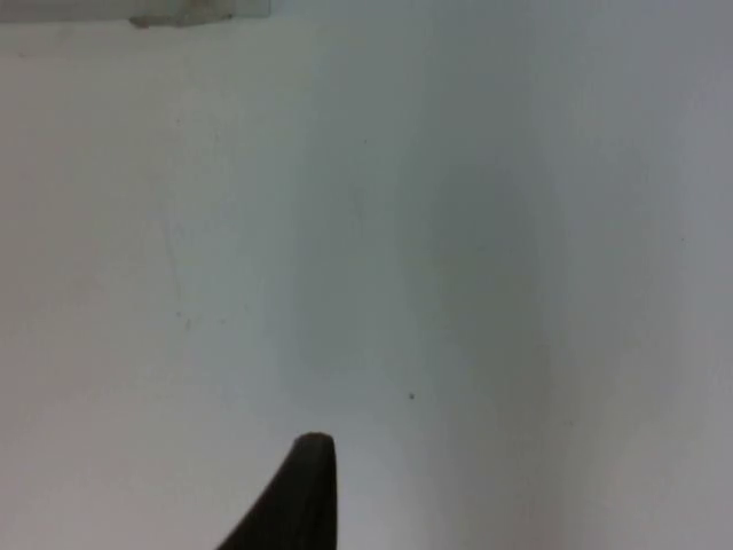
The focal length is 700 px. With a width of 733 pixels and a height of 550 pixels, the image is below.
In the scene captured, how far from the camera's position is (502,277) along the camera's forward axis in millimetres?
336

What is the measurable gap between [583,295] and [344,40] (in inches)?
6.88

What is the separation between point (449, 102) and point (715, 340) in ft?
0.557

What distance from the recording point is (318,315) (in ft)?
1.111

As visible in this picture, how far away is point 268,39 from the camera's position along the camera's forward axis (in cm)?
35.9

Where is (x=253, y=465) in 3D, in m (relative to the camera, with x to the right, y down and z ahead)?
(-0.053, 0.081, 0.331)

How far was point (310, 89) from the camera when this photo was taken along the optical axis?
0.355m

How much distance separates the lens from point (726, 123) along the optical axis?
1.118ft

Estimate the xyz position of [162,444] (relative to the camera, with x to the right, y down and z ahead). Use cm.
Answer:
(-9.7, 7.1, 33.4)

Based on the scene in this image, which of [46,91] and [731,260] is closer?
[731,260]

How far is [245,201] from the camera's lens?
34.9 centimetres

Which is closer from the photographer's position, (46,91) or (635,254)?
(635,254)

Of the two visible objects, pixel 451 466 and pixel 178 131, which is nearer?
pixel 451 466

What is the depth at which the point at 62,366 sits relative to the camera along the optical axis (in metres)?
0.342

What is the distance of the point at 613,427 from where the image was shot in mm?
324

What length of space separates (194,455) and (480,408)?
137 mm

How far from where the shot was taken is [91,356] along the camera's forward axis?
34.2 centimetres

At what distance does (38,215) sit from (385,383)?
19.3cm

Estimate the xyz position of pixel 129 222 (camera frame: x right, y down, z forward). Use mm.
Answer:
(-117, -36, 350)

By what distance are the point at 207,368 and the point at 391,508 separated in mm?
109

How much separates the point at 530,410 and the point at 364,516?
3.60 inches
